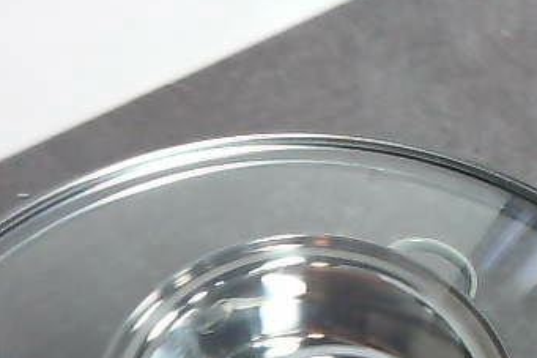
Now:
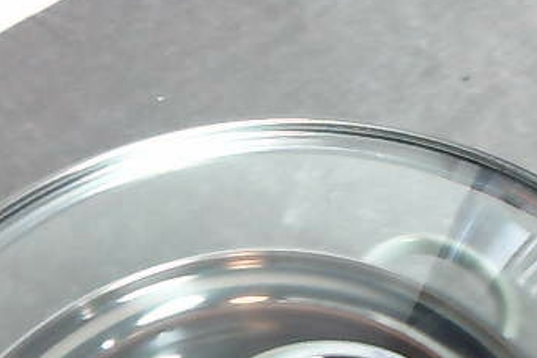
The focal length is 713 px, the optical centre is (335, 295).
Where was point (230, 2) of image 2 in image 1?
[310, 85]
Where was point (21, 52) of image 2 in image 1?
[159, 109]
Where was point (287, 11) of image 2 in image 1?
[350, 94]
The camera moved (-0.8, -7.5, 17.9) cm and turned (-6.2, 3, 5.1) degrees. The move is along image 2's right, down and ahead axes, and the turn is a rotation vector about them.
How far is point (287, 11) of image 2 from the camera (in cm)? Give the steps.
In image 1: (350, 94)
Lens distortion: small
Without the rotation = (350, 94) rotated by (6.2, -3, -5.1) degrees = (290, 9)
Shift in x = 290 - 287 = 3 px, too small to triangulate
Depth by eye ≈ 58.1 cm
